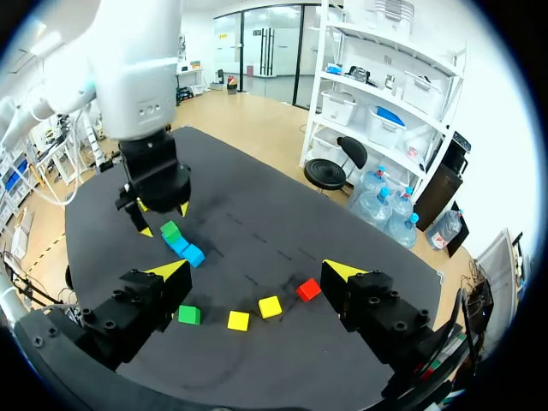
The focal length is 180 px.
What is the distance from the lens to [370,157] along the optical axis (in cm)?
146.9

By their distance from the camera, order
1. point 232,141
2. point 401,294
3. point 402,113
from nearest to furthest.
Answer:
point 401,294 → point 402,113 → point 232,141

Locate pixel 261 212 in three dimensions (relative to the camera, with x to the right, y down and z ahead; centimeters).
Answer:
(-0.1, 3.2, 43.2)

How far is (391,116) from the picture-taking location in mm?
1052

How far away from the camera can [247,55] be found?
300.0 centimetres

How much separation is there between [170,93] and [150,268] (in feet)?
1.092

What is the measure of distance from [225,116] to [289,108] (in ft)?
4.043

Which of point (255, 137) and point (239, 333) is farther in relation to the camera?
point (255, 137)

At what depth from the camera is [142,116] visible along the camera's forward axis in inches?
5.33

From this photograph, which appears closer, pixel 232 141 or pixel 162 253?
pixel 162 253

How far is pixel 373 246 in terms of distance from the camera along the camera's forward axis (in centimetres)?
37.3

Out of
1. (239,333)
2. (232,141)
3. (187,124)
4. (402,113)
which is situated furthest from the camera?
(187,124)

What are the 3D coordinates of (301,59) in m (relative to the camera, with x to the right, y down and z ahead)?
(0.710, -2.506, 2.470)

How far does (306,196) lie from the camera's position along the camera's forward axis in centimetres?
47.7

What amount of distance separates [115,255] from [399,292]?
67.2 centimetres

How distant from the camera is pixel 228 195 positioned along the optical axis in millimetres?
465

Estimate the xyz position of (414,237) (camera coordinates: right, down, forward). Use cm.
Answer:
(94.8, 23.8, 80.7)

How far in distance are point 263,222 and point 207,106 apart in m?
3.313

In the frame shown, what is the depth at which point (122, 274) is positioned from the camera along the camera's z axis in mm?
286

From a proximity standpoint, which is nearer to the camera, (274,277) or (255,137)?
(274,277)

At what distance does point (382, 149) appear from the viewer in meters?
1.120

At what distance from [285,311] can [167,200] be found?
10.40 inches

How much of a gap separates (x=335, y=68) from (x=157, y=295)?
152.2 centimetres
